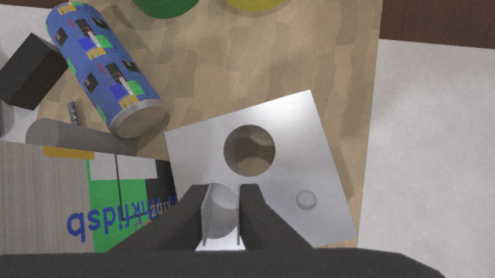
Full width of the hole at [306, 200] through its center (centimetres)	1.4 cm
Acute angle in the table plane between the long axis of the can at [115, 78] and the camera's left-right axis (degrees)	53 deg
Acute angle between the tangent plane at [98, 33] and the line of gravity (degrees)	44 deg
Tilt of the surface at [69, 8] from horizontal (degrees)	25 deg
